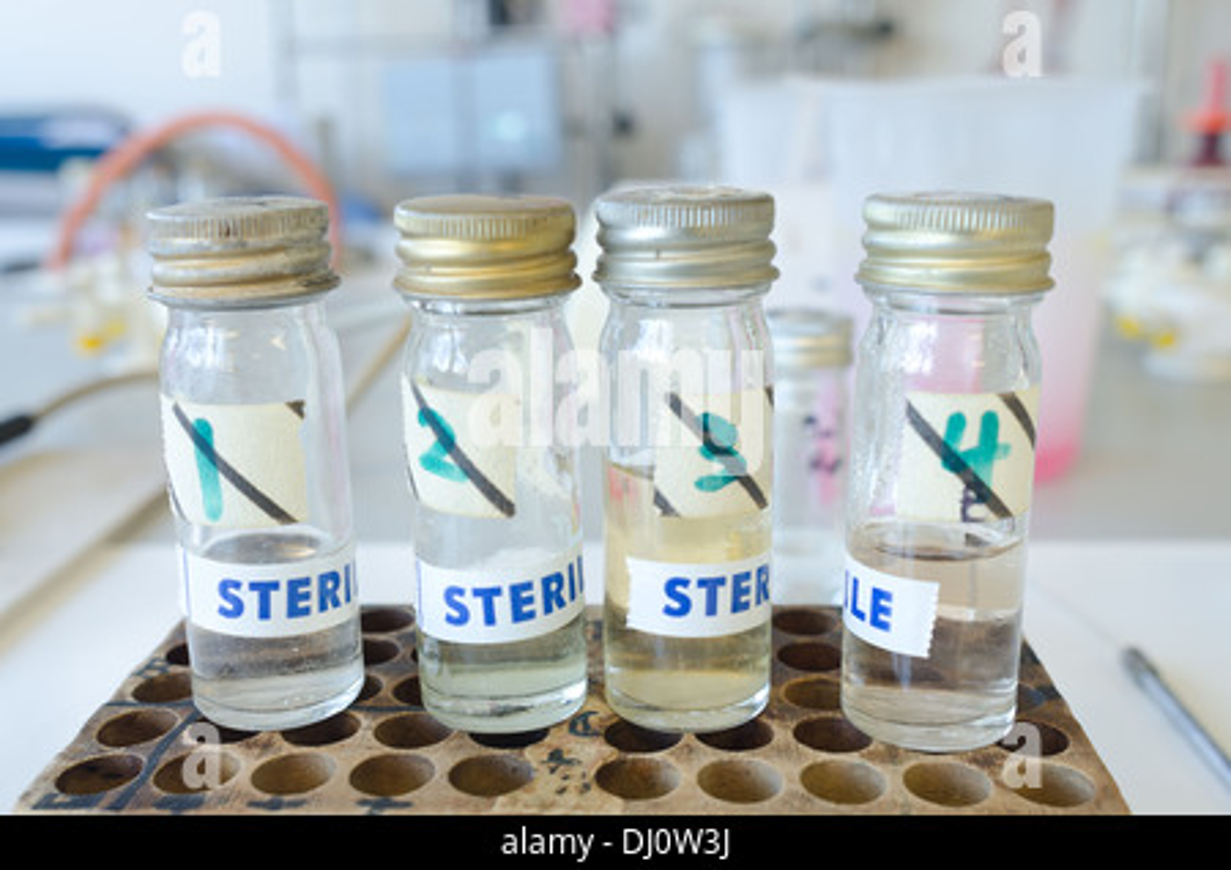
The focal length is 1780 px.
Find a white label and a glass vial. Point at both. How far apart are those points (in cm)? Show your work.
White label: pixel (269, 595), depth ≈ 28.0 cm
Glass vial: pixel (942, 469), depth ≈ 26.8 cm
Gap in the image plane ≈ 10.6 cm
Depth gap = 28.0 - 26.8 = 1.2 cm
Distance = √(gap in the image plane² + depth gap²) = √(10.6² + 1.2²) = 10.7 cm
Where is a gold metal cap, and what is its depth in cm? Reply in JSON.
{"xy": [239, 250], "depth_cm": 26.2}
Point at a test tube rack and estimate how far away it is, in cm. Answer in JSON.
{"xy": [567, 753], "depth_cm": 28.0}
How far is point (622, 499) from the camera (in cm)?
28.4
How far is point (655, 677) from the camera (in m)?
0.287
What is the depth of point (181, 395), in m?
0.279
